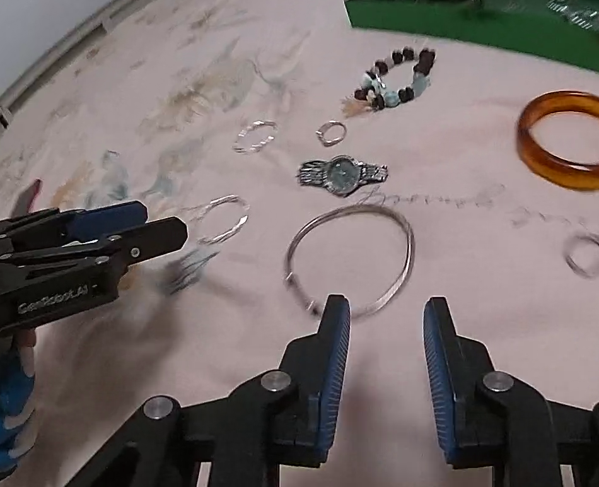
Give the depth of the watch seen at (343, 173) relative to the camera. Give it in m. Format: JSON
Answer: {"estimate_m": 0.231}
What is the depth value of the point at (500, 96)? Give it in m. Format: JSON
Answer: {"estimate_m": 0.217}
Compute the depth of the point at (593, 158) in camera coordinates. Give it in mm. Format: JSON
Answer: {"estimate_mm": 161}
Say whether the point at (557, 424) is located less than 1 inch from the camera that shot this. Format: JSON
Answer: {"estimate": false}
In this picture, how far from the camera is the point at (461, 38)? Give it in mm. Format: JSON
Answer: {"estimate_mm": 272}
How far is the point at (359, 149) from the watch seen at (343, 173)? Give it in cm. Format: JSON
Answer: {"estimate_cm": 2.1}
